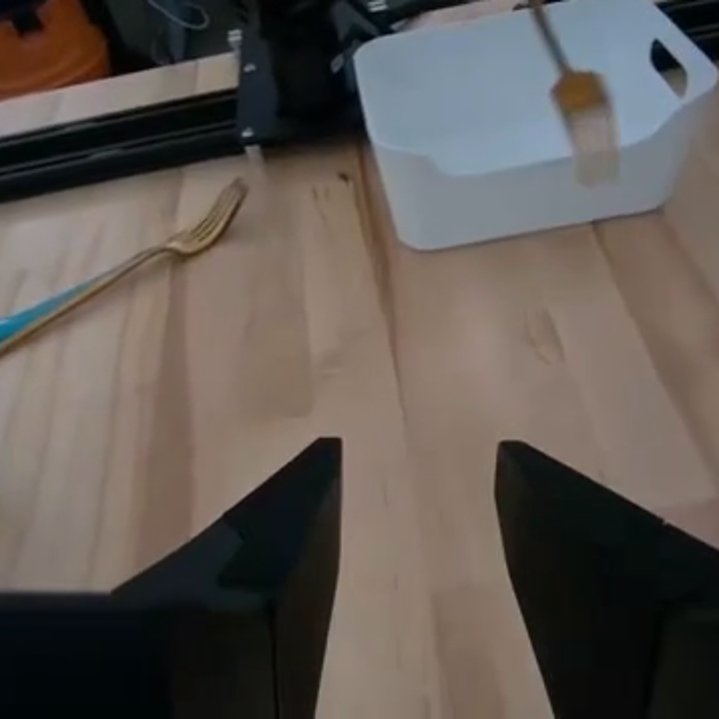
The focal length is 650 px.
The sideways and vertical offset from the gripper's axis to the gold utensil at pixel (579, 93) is 13.4 centimetres right and 7.9 centimetres up.
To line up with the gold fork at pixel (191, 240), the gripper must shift left.
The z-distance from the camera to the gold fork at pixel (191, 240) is 45.8 centimetres.
